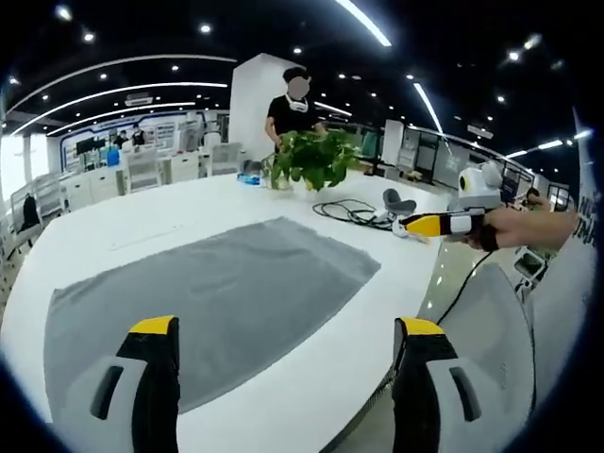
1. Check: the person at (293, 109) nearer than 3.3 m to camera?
yep
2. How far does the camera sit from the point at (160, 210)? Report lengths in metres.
0.605 m.
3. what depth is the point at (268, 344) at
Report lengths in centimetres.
Somewhere near 23.7 cm.
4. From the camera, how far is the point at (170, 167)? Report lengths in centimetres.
Close to 223.0 cm.
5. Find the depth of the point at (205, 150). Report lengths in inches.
The depth is 106.0 in.
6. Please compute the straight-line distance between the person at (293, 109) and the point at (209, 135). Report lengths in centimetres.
I get 220.1 cm.
